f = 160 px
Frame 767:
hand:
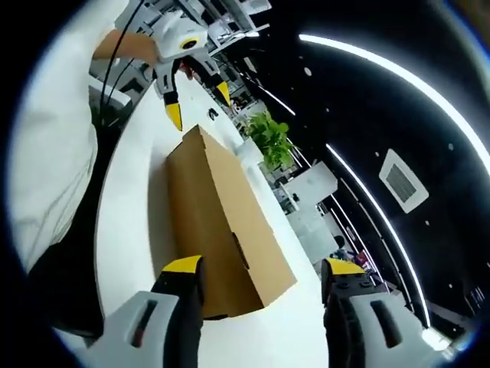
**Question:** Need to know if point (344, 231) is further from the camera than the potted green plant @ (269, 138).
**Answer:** Yes

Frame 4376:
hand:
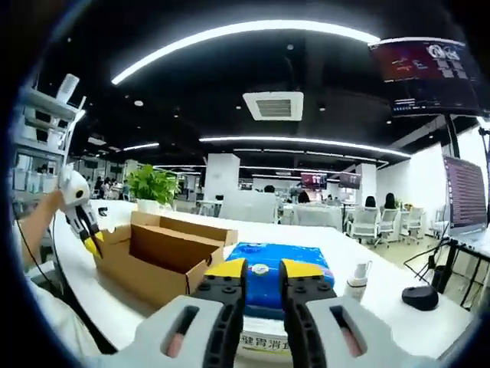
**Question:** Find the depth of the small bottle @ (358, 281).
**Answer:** 0.163 meters

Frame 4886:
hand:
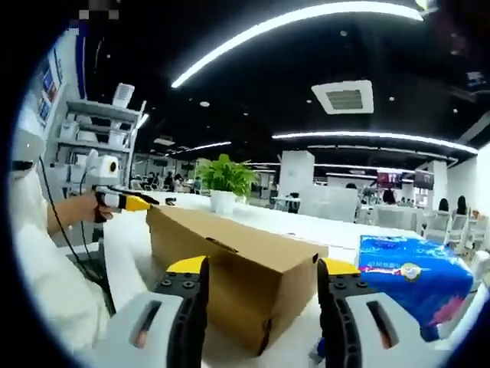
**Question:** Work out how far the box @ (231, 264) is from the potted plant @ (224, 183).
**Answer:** 0.771 meters

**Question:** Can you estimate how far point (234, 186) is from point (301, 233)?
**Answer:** 0.439 meters

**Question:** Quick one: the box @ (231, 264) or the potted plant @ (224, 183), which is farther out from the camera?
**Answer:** The potted plant

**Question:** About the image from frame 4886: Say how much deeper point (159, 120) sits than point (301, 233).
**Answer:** 3.222 meters

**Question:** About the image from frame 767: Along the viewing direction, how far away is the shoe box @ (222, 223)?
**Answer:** 0.167 meters

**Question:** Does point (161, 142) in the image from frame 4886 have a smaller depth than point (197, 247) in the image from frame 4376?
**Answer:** No

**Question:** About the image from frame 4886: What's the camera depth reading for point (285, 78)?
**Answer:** 2.149 meters

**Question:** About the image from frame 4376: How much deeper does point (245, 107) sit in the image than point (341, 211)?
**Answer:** 1.802 meters

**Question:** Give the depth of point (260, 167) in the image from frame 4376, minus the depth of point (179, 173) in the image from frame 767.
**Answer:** 4.775 meters

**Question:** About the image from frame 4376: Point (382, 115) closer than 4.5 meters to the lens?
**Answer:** Yes

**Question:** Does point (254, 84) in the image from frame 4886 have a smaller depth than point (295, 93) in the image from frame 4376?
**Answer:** No

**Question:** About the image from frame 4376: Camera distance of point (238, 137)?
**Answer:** 4.123 meters

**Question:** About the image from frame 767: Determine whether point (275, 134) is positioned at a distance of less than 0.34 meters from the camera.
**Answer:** No

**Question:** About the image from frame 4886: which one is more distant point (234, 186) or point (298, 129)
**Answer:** Point (298, 129)

